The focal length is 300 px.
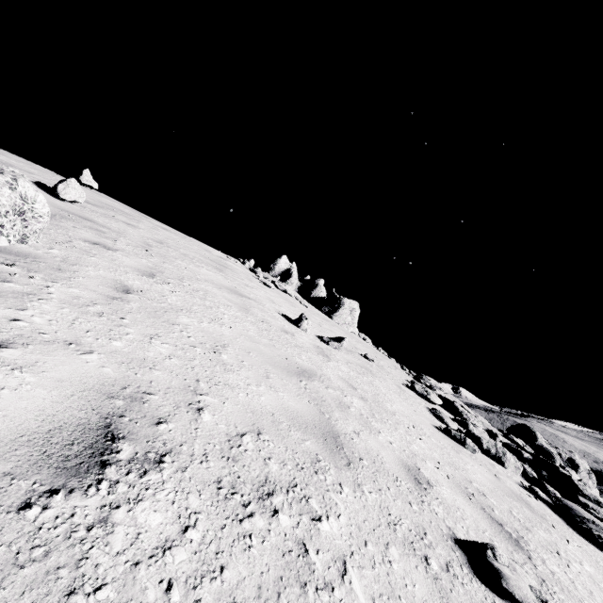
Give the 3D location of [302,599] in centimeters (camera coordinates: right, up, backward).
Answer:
(1, -133, -135)

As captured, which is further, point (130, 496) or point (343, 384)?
point (343, 384)

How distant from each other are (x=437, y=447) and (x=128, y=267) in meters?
6.08

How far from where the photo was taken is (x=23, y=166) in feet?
28.5

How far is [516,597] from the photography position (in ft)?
6.93

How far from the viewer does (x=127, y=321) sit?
3168mm

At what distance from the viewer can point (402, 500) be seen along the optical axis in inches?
106

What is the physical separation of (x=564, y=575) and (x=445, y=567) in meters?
2.17

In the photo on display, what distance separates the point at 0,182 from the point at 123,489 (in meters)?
3.61

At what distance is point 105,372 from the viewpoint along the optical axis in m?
2.18

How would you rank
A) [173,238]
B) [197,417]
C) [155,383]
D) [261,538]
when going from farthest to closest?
[173,238], [155,383], [197,417], [261,538]

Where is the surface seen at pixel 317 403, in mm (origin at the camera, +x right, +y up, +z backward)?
(212, -1317, -3883)

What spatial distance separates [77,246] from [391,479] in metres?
5.38

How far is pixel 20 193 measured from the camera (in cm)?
337

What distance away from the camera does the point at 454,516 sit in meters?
2.97

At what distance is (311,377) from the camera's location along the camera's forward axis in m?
4.83

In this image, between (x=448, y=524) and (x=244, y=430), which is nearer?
(x=244, y=430)

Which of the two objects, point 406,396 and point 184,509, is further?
point 406,396

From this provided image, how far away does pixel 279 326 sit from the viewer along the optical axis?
289 inches

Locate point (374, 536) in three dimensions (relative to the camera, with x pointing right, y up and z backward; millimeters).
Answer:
(489, -1573, -2018)

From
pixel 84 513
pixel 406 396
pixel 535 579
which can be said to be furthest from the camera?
pixel 406 396

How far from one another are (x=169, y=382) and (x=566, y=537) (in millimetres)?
5908

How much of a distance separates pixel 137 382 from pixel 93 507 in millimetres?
1090
